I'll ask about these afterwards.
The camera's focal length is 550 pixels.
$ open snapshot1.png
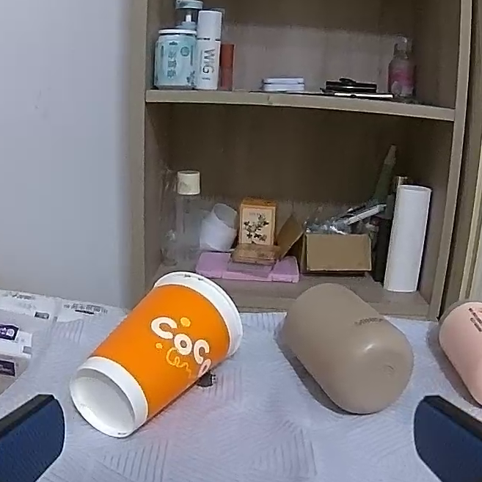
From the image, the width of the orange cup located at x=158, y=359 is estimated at 7 centimetres.
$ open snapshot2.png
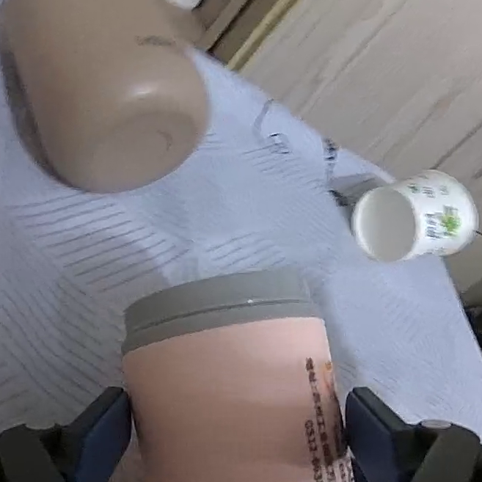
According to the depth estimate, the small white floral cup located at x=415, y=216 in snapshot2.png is 35 centimetres from the camera.
